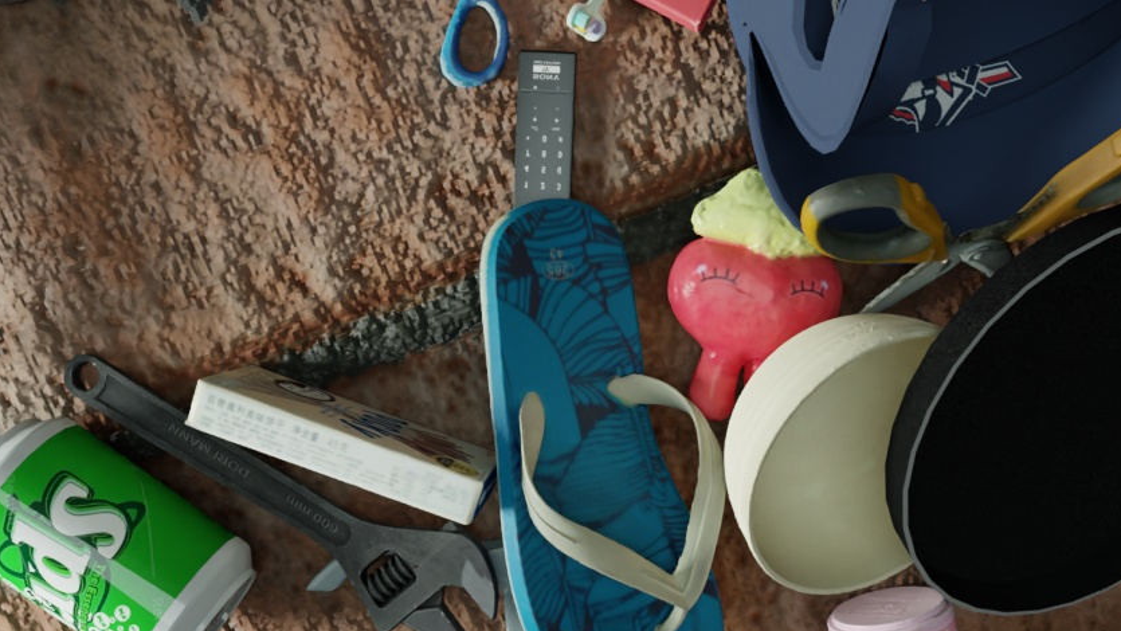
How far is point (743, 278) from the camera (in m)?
0.620
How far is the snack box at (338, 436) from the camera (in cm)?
64.3
